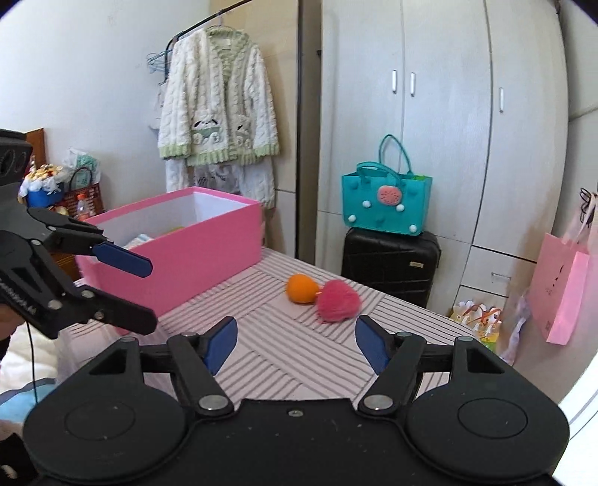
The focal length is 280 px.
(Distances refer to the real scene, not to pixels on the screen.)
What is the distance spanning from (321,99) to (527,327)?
49.10 inches

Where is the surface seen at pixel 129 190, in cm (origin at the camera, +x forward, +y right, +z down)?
(141.3, -98.5, -41.5)

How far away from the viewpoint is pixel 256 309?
1.241 feet

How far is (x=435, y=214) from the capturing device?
1003 millimetres

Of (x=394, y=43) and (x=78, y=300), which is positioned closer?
(x=78, y=300)

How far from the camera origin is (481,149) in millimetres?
803

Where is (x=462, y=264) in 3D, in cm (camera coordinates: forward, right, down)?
(101.7, 69.8, 1.7)

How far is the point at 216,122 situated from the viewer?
102.8 cm

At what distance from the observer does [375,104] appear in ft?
3.100

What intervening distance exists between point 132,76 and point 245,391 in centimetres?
170.9

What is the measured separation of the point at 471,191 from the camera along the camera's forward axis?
88.9 cm

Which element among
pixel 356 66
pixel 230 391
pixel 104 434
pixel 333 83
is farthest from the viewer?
pixel 333 83

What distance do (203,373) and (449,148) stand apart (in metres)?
1.101

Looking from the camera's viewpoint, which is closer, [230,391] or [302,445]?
[302,445]

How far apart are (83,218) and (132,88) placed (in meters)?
0.816

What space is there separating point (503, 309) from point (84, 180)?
2.065 m

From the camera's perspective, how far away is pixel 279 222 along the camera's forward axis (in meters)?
1.541

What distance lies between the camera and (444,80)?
0.767m

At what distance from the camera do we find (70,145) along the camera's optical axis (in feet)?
3.346

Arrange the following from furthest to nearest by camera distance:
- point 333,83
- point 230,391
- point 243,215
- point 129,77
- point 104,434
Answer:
point 129,77
point 333,83
point 243,215
point 230,391
point 104,434

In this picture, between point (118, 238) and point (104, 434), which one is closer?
point (104, 434)

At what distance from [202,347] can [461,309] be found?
4.070 ft

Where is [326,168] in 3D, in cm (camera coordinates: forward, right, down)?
(115.9, 13.3, -40.1)
